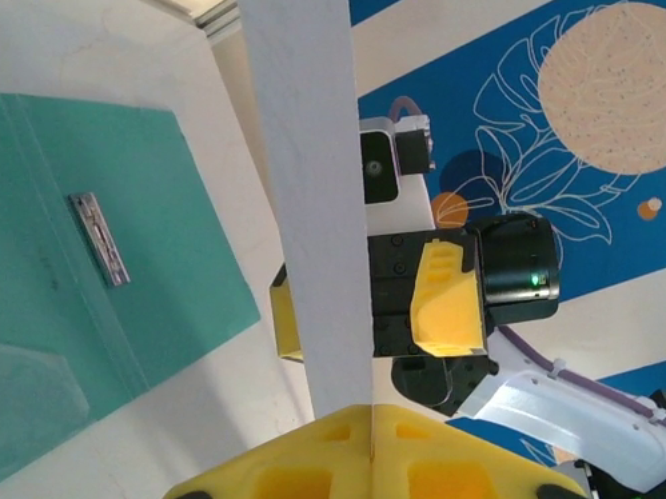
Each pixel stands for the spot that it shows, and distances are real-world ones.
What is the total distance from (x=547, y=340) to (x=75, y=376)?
0.629 meters

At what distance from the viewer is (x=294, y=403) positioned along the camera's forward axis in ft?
2.359

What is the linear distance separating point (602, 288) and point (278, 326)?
2.129 ft

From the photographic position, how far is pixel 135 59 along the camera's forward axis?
68.9 cm

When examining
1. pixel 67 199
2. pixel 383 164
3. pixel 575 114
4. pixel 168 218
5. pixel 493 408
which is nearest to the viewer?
pixel 383 164

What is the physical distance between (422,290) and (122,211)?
43.8 cm

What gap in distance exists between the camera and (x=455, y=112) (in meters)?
0.797

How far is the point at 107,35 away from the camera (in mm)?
656

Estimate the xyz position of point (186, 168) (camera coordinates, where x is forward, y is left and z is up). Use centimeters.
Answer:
(69.5, 19.1, 10.6)

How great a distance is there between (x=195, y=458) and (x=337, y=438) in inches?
19.97

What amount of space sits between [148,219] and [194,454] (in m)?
0.256

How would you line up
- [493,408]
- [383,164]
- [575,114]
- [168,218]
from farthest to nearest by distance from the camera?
[575,114], [168,218], [493,408], [383,164]

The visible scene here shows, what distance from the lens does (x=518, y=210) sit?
30.48 inches

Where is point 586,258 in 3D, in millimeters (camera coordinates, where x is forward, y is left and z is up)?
(744, -371, -13)

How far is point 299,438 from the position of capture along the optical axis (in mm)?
78

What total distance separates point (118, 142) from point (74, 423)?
31.0cm

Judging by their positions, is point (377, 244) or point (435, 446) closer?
point (435, 446)

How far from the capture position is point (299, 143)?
86 mm

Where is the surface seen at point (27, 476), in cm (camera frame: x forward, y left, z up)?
(39.3, 22.0, -16.4)

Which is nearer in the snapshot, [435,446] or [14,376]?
[435,446]

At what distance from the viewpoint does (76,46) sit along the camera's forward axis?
0.602 meters

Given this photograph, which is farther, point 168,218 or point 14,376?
point 168,218

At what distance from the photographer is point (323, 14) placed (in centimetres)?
7.7
